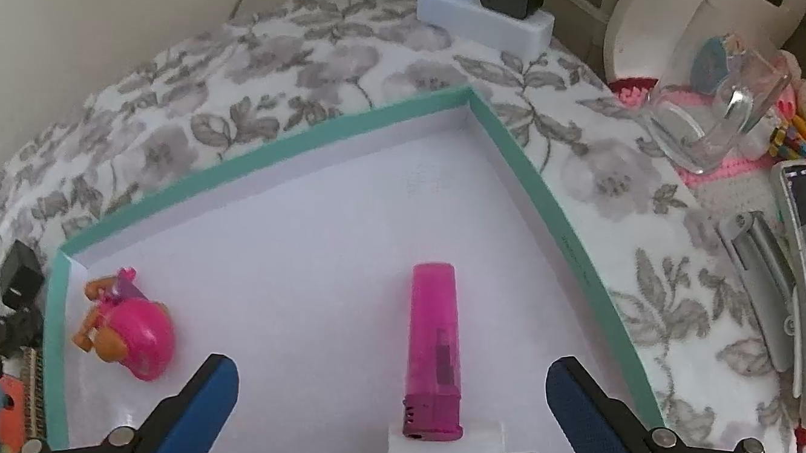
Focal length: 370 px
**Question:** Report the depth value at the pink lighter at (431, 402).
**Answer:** 12.2cm

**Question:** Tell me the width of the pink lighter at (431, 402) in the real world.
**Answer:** 1.9cm

